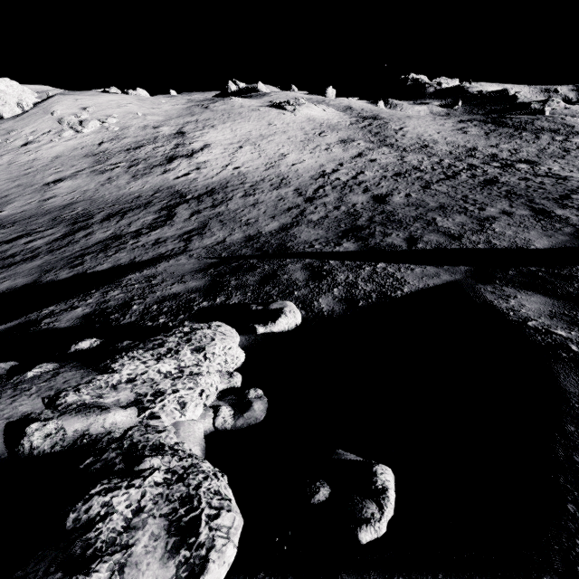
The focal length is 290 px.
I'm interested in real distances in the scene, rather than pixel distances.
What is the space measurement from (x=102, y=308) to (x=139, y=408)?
3645mm

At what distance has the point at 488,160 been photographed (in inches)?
786

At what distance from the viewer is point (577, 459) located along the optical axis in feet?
5.29

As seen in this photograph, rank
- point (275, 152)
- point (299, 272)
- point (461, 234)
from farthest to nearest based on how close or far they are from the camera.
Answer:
1. point (275, 152)
2. point (461, 234)
3. point (299, 272)

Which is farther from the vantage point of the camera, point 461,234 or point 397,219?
point 397,219

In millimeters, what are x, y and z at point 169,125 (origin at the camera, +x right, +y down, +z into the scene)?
(-11956, -16378, 28875)

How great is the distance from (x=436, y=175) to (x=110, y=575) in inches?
742

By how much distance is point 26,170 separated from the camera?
19.6 m

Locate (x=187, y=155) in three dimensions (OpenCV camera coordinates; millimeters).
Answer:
(-7679, -10137, 21844)

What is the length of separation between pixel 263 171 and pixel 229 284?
15028 mm

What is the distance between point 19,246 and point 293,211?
10475 mm

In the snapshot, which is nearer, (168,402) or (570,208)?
(168,402)

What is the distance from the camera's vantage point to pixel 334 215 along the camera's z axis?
11.2 m

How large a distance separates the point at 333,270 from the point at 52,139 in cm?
2940

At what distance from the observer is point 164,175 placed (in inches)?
718

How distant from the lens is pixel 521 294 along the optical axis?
14.4 ft

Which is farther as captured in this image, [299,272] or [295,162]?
[295,162]

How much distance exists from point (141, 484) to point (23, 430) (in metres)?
1.03

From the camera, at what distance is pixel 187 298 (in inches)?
210

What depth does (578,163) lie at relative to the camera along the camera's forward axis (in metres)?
18.4

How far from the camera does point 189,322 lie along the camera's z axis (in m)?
4.46

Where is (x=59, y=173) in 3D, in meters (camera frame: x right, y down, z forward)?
(-15.07, -7.61, 18.95)

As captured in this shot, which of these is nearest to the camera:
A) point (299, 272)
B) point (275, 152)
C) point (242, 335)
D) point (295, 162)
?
point (242, 335)
